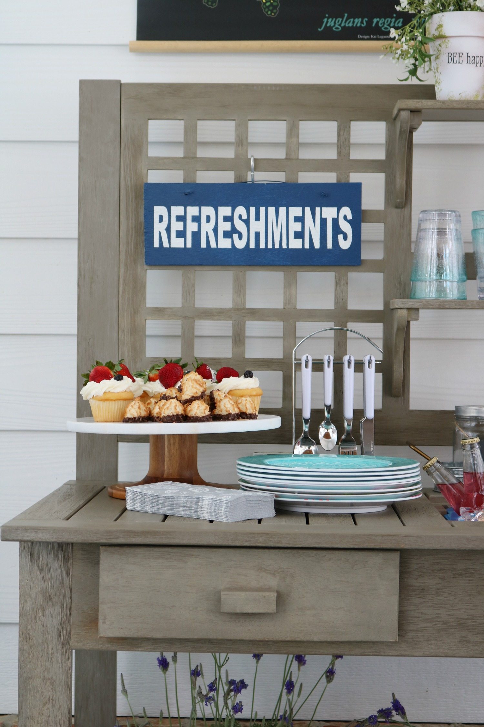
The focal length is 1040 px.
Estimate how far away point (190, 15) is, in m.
1.812
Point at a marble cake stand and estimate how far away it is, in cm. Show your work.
Pixel: (171, 444)
Edge pixels: (70, 431), (280, 425)
Apparent span = sqrt((280 - 70)^2 + (431 - 425)^2) = 210 px
Physical span: about 30.9 cm
Depth = focal length * physical span / apparent span = 1040 * 30.9 / 210 = 153.0 cm
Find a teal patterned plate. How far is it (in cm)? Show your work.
Pixel: (324, 463)
Edge pixels: (237, 461), (417, 464)
Apparent span = sqrt((417 - 237)^2 + (464 - 461)^2) = 180 px
Physical span: about 25.8 cm
Depth = focal length * physical span / apparent span = 1040 * 25.8 / 180 = 149.1 cm
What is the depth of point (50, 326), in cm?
186.5
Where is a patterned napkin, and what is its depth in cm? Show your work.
Pixel: (200, 501)
Edge pixels: (126, 496), (273, 507)
Apparent span = sqrt((273 - 126)^2 + (507 - 496)^2) = 147 px
Physical span: about 19.6 cm
Depth = focal length * physical span / apparent span = 1040 * 19.6 / 147 = 138.7 cm
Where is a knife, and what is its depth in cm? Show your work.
Pixel: (368, 406)
Edge pixels: (367, 454), (368, 355)
Apparent span = sqrt((368 - 367)^2 + (454 - 355)^2) = 99 px
Physical span: about 15.2 cm
Depth = focal length * physical span / apparent span = 1040 * 15.2 / 99 = 159.7 cm
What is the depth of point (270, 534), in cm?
133.0
